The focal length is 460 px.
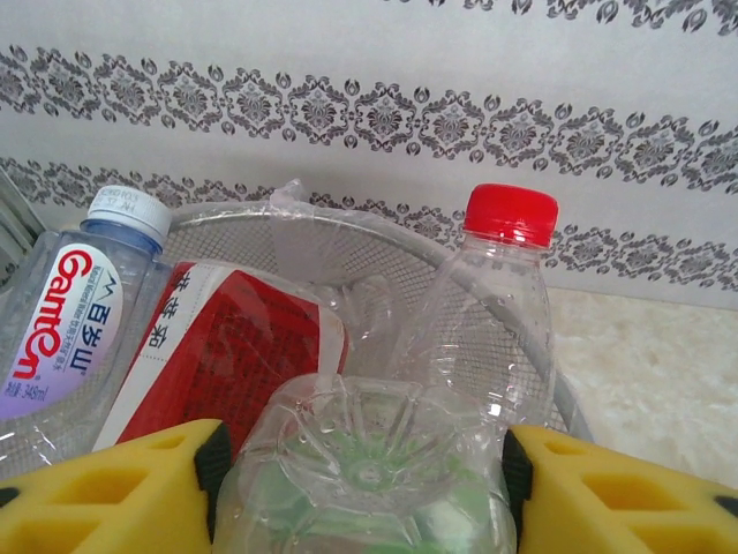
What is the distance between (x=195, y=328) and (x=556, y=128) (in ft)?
1.189

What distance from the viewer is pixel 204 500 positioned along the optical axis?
0.081m

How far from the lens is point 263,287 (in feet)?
0.550

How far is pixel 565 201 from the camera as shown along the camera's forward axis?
1.484 ft

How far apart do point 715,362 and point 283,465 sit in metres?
0.580

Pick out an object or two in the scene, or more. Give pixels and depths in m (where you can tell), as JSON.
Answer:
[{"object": "green label", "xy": [454, 522], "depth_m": 0.090}, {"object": "bin", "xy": [386, 237], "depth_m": 0.236}, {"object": "red-capped bottle", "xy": [509, 299]}, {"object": "red-labelled bottle", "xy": [218, 347]}, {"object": "white-capped bottle", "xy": [82, 312], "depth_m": 0.163}]

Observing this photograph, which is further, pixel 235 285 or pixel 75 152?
pixel 75 152

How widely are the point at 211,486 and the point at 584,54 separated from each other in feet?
1.261

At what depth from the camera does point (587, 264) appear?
519mm

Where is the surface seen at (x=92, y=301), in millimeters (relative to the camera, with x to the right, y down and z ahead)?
(-99, 8, 166)

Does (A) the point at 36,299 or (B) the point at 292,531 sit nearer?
(B) the point at 292,531

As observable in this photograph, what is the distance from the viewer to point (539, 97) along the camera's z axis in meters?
0.371

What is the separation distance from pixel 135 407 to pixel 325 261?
0.473 feet

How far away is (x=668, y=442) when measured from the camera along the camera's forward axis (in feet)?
1.467

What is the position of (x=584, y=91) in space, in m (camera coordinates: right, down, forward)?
(0.179, -0.152, 0.362)

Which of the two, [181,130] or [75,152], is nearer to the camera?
[181,130]

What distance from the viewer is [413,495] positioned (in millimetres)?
94

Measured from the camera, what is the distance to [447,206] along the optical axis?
0.479 m
